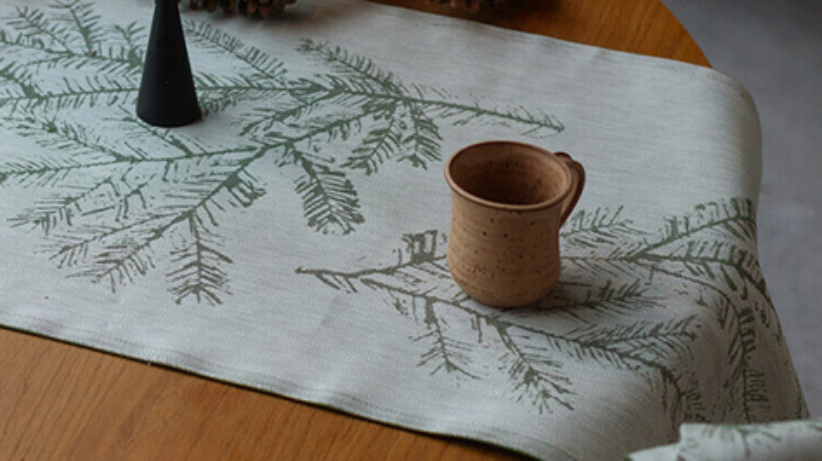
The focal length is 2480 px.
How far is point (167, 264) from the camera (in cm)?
145.3
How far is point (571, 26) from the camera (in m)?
1.729
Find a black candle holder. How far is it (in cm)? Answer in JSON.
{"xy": [167, 23], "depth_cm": 156.2}
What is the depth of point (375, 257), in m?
1.466
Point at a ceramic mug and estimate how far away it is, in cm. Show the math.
Pixel: (508, 219)
Opposite edges: (495, 305), (521, 142)
Span in pixels = √((521 − 495)² + (305 − 142)²) = 165 px
True span ≈ 9.4 cm
Depth = focal length × true span ÷ span in pixels = 2480 × 9.4 ÷ 165 = 141.3 cm
